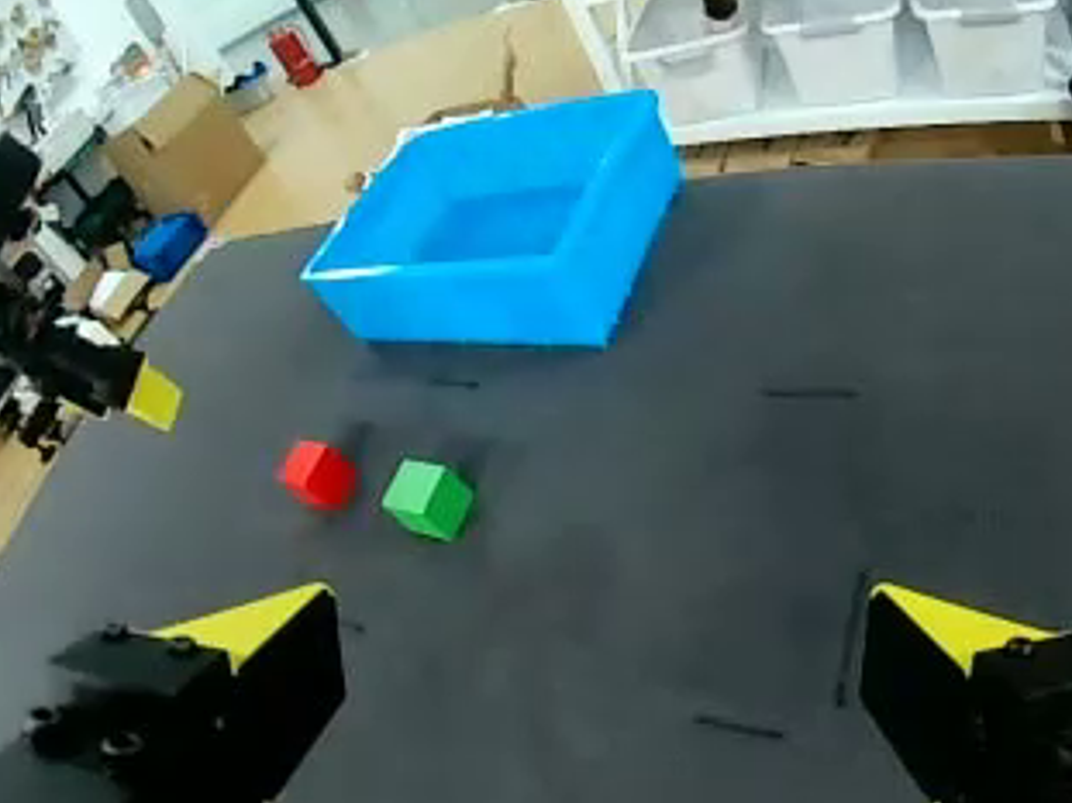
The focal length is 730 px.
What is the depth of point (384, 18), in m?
3.704
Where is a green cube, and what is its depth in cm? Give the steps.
Position in the image: (432, 494)
Endpoints: (394, 481), (468, 518)
Size in the image = √((468 - 394)² + (518 - 481)²) = 83 px
Actual size ≈ 4.3 cm
Distance = focal length · actual size / size in the image = 730 · 4.3 / 83 = 37.8 cm
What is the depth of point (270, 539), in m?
0.413
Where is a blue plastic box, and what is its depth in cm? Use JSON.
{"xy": [501, 229], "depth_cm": 54.3}
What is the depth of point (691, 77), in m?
1.564
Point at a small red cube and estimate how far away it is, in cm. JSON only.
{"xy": [315, 470], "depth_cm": 40.1}
